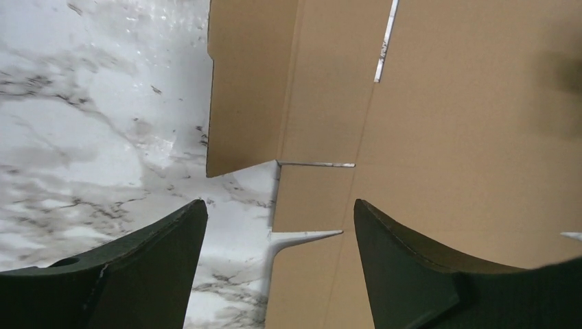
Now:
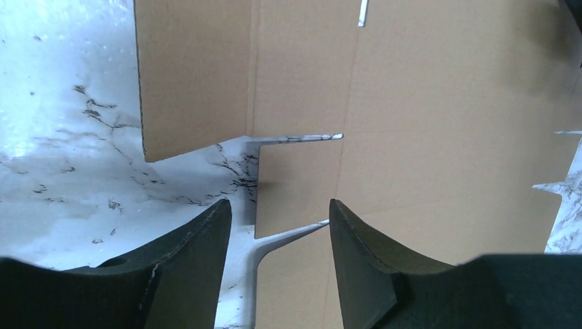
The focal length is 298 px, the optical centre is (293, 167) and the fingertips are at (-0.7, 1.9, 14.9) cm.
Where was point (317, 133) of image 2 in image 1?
[333, 162]
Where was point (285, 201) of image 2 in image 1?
[300, 209]
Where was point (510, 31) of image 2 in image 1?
[532, 87]
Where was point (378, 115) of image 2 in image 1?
[388, 150]
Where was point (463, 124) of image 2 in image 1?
[476, 164]
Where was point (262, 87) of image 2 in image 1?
[291, 126]
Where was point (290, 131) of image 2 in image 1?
[311, 158]
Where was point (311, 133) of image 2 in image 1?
[328, 162]
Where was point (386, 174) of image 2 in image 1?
[394, 198]
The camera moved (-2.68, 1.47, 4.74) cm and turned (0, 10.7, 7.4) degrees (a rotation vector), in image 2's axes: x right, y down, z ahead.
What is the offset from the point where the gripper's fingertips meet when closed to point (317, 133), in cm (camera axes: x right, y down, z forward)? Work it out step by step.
In image 1: (333, 162)
Lens distortion: small
Corrected for the turn = (333, 162) rotated by (0, -10.7, -7.4) degrees = (276, 161)
Disparity in x = 276 − 317 = -41 px
Pixels from centre = 276 − 293 = -17 px
Depth = (focal length × move right − pixels from centre × move ahead) ÷ disparity = (298 × (-2.68) − (-17) × 4.74) ÷ (-41) = (-798.64 − (-80.58)) ÷ (-41) = -718.06 ÷ (-41) = 17.5 cm
Right of the camera = (x − centre x) × depth ÷ focal length = (317 − 293) × 17.5 ÷ 298 = 1.4 cm
Down from the camera = (y − centre y) × depth ÷ focal length = (133 − 167) × 17.5 ÷ 298 = -2.0 cm
Offset = (right, down, depth) − fingertips = (1.4, -2.0, 17.5) − (-0.7, 1.9, 14.9) = (2.1, -3.9, 2.6) cm
If I closed now, would that point be between the fingertips? no
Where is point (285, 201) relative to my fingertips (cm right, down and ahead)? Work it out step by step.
In image 1: (300, 209)
Lens distortion: small
Corrected for the turn = (300, 209) rotated by (0, -10.7, -7.4) degrees = (250, 212)
Disparity in x = 250 − 285 = -35 px
Pixels from centre = 250 − 293 = -43 px
Depth = (focal length × move right − pixels from centre × move ahead) ÷ disparity = (298 × (-2.68) − (-43) × 4.74) ÷ (-35) = (-798.64 − (-203.82)) ÷ (-35) = -594.82 ÷ (-35) = 17.0 cm
Right of the camera = (x − centre x) × depth ÷ focal length = (285 − 293) × 17.0 ÷ 298 = -0.5 cm
Down from the camera = (y − centre y) × depth ÷ focal length = (201 − 167) × 17.0 ÷ 298 = 1.9 cm
Offset = (right, down, depth) − fingertips = (-0.5, 1.9, 17.0) − (-0.7, 1.9, 14.9) = (0.2, 0.0, 2.1) cm
If I closed now, would that point be between the fingertips? maybe
